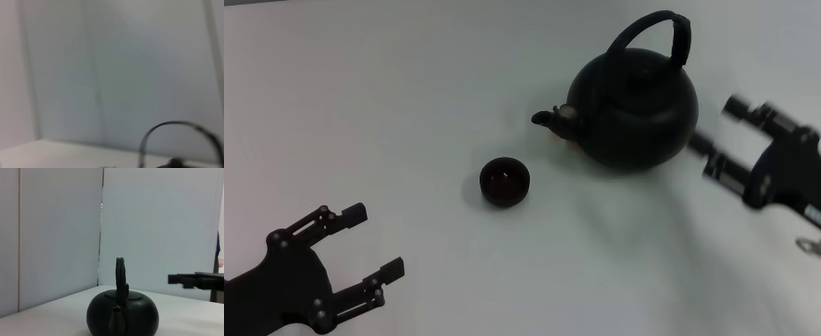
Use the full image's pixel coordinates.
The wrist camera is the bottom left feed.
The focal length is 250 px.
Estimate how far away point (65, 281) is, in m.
0.772
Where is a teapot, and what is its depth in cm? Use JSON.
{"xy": [123, 320], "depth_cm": 40.9}
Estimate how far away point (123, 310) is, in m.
0.416
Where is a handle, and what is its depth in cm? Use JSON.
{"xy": [120, 272], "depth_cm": 43.2}
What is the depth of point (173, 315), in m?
0.629
